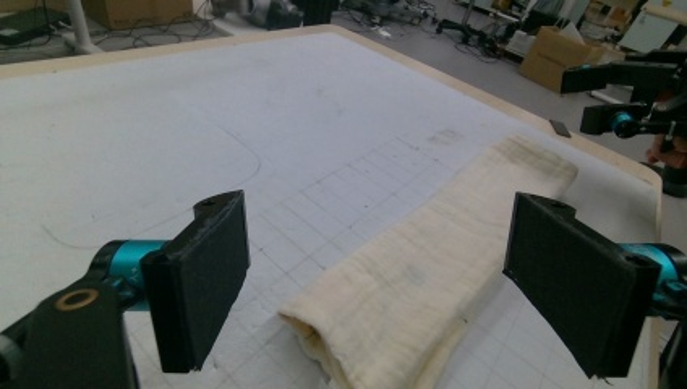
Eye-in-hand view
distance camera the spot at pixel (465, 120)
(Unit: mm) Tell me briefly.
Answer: The depth of the spot at pixel (465, 120) is 427 mm.
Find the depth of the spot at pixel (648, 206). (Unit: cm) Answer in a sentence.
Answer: The distance from the camera to the spot at pixel (648, 206) is 36.1 cm.
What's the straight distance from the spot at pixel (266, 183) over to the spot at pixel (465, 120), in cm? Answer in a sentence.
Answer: The distance separating the spot at pixel (266, 183) and the spot at pixel (465, 120) is roughly 27.4 cm.
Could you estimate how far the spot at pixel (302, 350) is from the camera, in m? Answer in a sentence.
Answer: In this image, the depth of the spot at pixel (302, 350) is roughly 0.178 m.
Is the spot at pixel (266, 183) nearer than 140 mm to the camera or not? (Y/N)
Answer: N
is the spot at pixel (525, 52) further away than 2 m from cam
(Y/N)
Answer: Y
